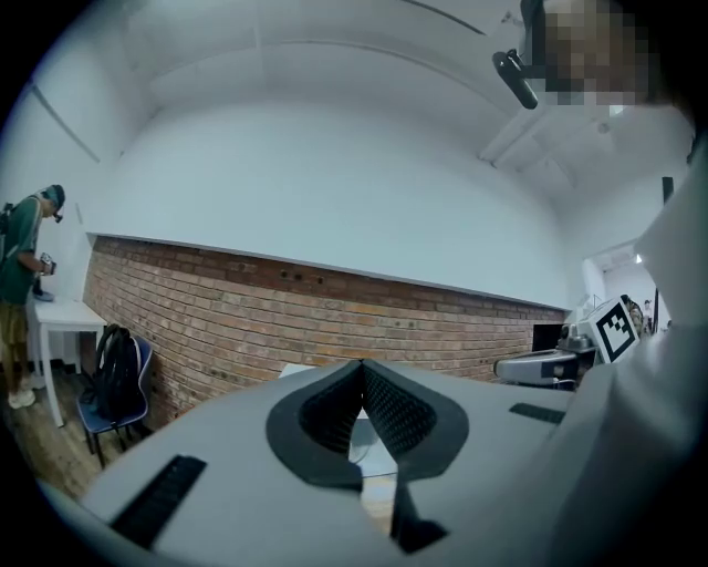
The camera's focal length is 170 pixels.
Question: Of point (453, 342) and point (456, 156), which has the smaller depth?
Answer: Point (453, 342).

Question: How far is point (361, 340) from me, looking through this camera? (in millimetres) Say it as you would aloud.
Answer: Eight hundred forty-two millimetres.

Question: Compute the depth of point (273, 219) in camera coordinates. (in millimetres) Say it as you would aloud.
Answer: Seven hundred twenty-seven millimetres.

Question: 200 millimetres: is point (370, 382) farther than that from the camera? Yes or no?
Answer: No.

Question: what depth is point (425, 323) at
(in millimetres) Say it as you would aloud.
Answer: Nine hundred twenty-four millimetres.

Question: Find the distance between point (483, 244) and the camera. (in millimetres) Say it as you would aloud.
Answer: Nine hundred fifty-eight millimetres.

